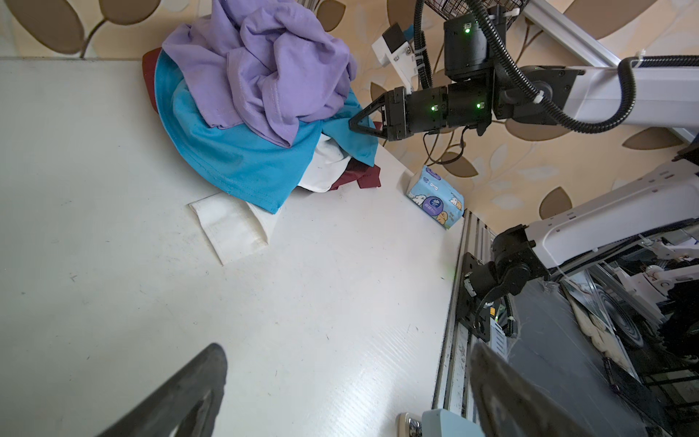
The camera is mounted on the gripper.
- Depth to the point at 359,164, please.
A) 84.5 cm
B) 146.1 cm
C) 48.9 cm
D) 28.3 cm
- C) 48.9 cm
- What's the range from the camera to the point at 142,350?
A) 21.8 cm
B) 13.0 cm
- A) 21.8 cm
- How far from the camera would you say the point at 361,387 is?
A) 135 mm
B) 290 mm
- B) 290 mm
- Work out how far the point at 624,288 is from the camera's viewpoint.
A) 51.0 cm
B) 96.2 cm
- B) 96.2 cm
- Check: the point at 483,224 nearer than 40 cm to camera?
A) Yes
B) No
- B) No
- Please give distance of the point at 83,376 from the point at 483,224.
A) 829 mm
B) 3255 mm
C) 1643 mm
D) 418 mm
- A) 829 mm
